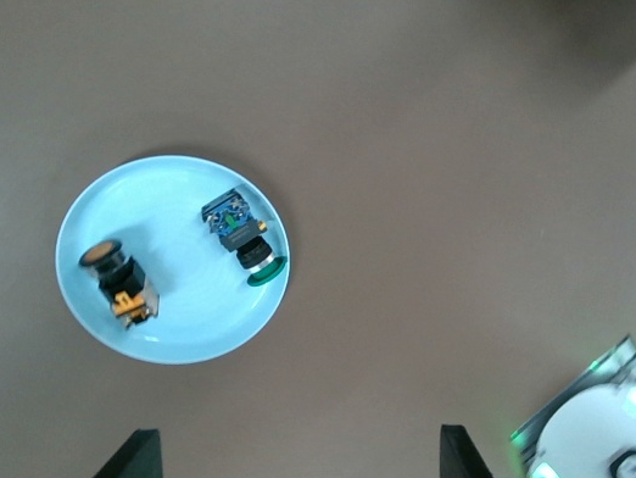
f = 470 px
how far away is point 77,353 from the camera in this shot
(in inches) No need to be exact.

Its depth is about 16 inches.

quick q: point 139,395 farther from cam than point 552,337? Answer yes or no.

no

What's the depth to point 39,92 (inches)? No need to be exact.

I'd estimate 14 inches.

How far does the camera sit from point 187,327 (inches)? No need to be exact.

The depth is 17 inches.

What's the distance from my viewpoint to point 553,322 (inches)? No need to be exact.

It's 21 inches away.

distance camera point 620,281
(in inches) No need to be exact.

Looks like 21 inches.

